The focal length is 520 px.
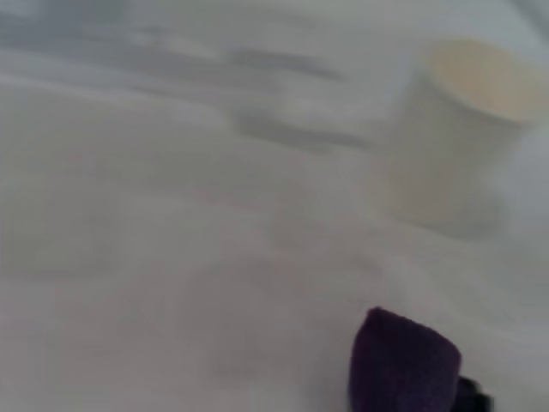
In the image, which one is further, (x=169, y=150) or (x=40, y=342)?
(x=169, y=150)

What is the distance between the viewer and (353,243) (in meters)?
0.302

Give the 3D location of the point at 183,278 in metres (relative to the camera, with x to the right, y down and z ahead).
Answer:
(-0.050, 0.036, 0.265)

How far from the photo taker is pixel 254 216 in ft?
0.982

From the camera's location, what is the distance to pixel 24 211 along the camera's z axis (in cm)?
26.9

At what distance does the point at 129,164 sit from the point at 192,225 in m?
0.055

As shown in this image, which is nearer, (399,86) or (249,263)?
(249,263)

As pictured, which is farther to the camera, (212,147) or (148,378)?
(212,147)

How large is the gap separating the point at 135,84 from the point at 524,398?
0.965ft

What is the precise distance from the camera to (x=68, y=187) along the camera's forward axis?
284 mm

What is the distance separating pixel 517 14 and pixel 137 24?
371 mm

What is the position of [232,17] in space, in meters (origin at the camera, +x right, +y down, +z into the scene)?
(-0.038, -0.152, 0.419)

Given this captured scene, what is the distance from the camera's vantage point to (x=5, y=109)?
1.007ft

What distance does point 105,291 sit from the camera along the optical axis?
25.2 cm

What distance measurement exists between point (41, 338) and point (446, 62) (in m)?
0.232

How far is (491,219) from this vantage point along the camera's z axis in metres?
0.344

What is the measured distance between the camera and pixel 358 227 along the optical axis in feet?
1.019

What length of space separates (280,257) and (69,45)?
20.9 cm

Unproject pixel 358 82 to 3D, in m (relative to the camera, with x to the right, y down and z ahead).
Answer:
(0.060, -0.096, 0.401)

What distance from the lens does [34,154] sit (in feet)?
0.961

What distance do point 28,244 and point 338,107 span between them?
0.729 feet
